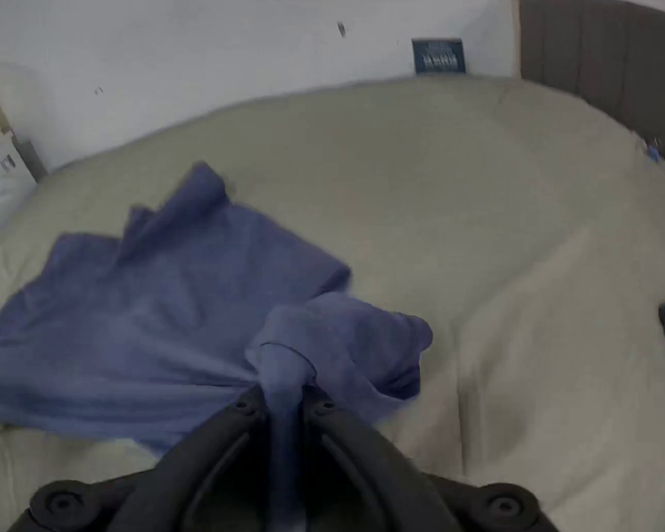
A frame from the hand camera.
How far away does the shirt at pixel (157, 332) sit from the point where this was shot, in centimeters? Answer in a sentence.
Along the camera's viewing axis, the shirt at pixel (157, 332) is 21.6cm out.
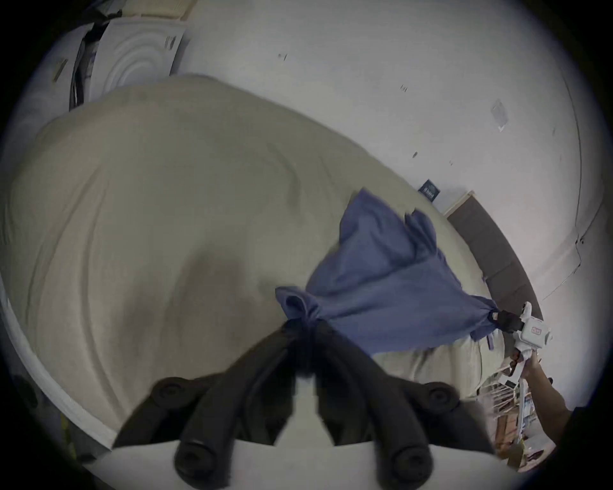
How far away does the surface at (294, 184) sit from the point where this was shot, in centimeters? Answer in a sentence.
Along the camera's viewing axis, the surface at (294, 184) is 28.3cm out.
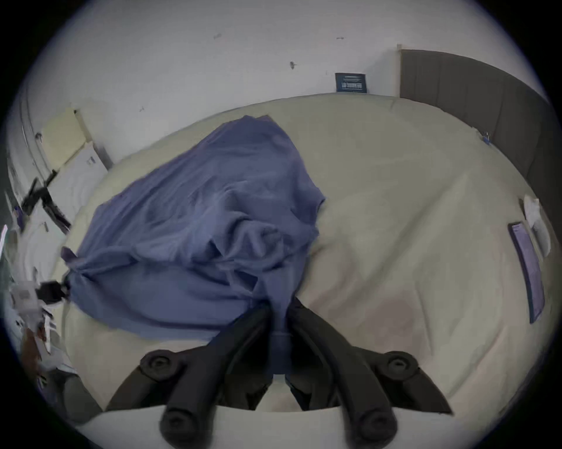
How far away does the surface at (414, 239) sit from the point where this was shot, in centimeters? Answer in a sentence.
Along the camera's viewing axis, the surface at (414, 239) is 11.5cm out.
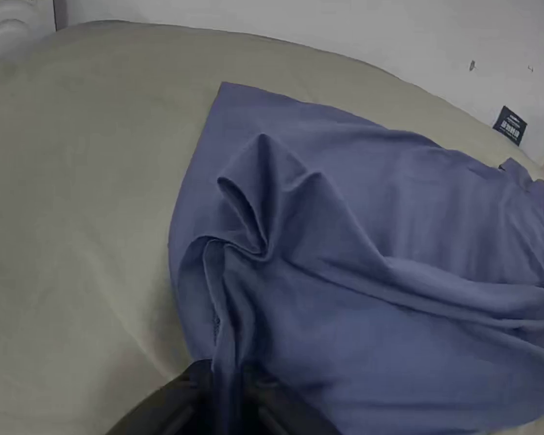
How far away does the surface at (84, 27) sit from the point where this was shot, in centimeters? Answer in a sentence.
Along the camera's viewing axis, the surface at (84, 27) is 63.5cm out.
